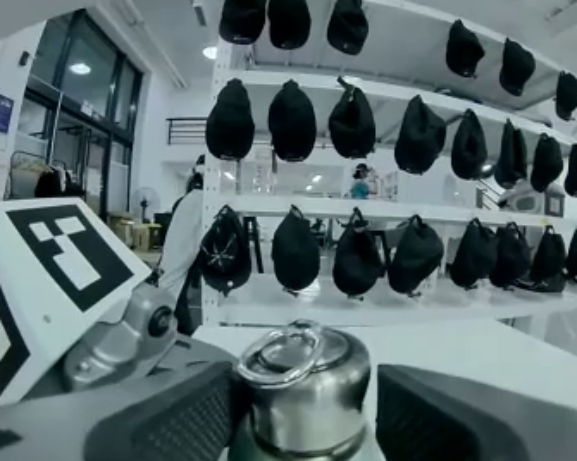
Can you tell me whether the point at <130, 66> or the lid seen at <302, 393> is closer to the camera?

the lid seen at <302, 393>

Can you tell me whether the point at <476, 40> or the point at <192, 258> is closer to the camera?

the point at <476, 40>

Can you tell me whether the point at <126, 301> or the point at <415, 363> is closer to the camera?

the point at <126, 301>

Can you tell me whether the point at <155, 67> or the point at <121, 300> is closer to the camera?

the point at <121, 300>

